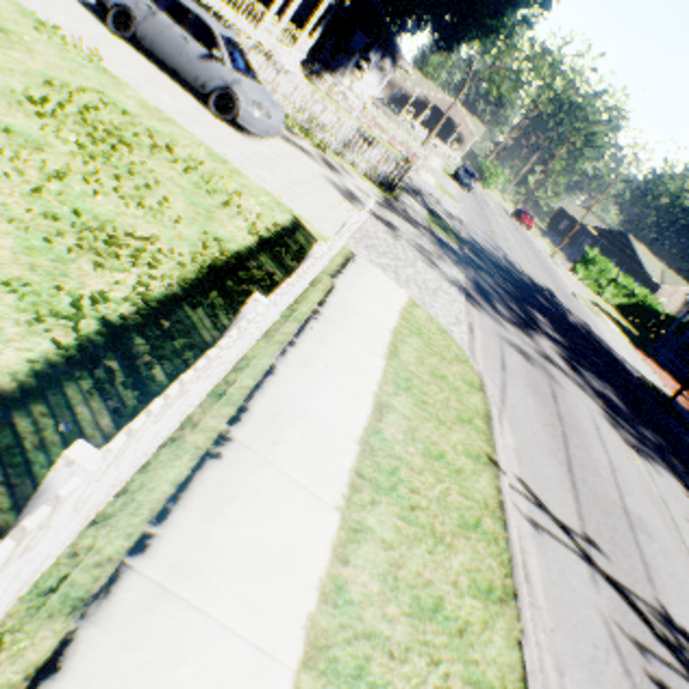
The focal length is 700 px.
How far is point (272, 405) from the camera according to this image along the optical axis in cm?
661

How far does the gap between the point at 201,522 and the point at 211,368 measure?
3.46ft

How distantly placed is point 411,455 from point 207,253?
3580mm

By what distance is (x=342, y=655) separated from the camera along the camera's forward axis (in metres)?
4.53

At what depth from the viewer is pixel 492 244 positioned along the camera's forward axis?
3404cm

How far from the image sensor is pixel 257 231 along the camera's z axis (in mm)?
10816

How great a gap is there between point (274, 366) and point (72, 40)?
9.58 m

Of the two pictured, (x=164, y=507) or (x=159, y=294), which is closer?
(x=164, y=507)

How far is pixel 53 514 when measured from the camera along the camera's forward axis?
2.53m

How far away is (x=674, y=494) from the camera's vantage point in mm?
14674

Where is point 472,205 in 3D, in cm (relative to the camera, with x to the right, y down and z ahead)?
(922, -990, 4812)

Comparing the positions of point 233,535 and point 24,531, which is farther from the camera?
point 233,535

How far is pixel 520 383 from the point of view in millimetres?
13869

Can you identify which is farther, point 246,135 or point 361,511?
point 246,135

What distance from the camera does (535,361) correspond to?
16.7m

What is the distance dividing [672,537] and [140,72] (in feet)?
45.5

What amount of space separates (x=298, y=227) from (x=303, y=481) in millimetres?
7746

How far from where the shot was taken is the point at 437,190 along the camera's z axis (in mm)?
38453

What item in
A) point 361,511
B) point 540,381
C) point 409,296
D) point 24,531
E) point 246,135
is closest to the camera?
point 24,531

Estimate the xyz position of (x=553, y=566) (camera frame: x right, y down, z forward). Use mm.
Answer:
(2414, 2524, 7855)

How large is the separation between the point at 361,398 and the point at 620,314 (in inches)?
2206

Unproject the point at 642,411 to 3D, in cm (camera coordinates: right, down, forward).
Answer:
(945, 211, 2117)

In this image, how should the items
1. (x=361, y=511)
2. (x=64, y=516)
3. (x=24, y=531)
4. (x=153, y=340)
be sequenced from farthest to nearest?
(x=153, y=340), (x=361, y=511), (x=64, y=516), (x=24, y=531)
